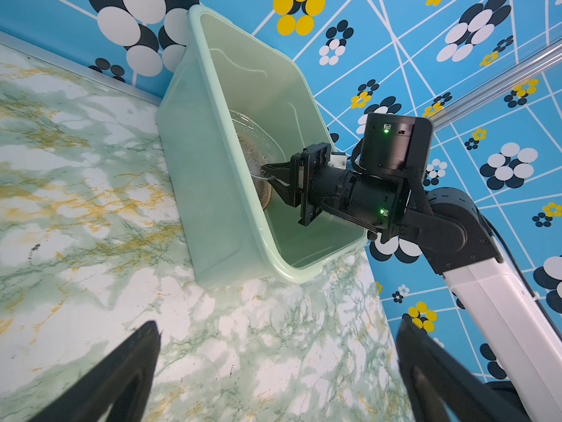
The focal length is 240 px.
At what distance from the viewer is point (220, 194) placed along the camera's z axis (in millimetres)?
287

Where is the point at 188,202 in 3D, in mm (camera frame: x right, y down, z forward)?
(-136, -13, 355)

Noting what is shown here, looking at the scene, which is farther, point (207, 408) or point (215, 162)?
point (207, 408)

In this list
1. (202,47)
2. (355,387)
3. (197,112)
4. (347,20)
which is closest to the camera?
(202,47)

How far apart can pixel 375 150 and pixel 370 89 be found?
39.8cm

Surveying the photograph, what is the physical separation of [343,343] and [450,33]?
66.5 centimetres

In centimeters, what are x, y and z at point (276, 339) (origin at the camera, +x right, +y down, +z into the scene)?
(-0.7, 21.1, 44.5)

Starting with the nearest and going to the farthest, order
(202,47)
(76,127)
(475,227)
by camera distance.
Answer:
(475,227) < (202,47) < (76,127)

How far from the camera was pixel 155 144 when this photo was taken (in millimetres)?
403

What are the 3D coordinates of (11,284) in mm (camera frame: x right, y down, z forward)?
(-269, 68, 243)

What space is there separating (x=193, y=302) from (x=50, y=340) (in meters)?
0.154

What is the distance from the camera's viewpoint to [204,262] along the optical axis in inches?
13.52

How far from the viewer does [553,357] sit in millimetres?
242

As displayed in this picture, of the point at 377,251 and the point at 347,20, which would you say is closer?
the point at 347,20

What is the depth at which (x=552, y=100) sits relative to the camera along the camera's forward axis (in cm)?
58.3

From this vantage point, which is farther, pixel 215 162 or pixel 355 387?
pixel 355 387

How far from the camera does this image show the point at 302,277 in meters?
0.260

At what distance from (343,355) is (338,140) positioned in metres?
0.544

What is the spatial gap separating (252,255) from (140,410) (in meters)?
0.169

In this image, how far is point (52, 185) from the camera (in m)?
0.289

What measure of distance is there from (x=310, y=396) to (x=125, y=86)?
612 mm

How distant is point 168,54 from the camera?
403 mm

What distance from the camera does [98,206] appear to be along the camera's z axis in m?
0.316
